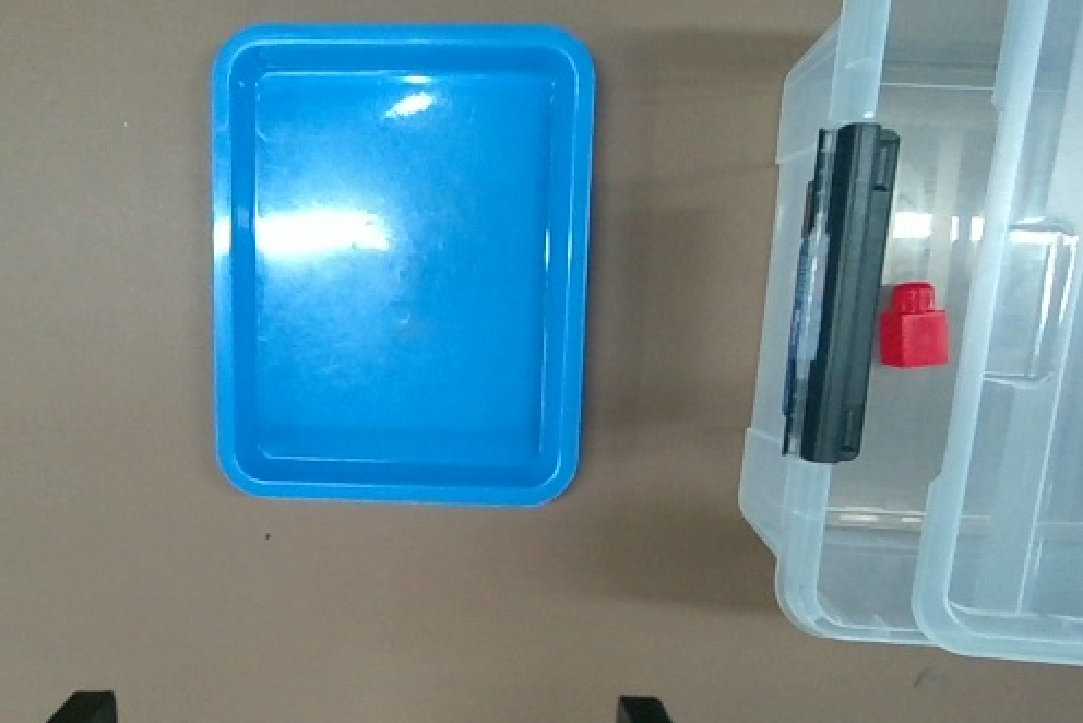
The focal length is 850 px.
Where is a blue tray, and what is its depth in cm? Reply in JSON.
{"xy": [405, 167], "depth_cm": 61.1}
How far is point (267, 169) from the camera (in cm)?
61.5
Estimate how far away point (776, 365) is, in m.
0.587
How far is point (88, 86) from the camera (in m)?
0.613
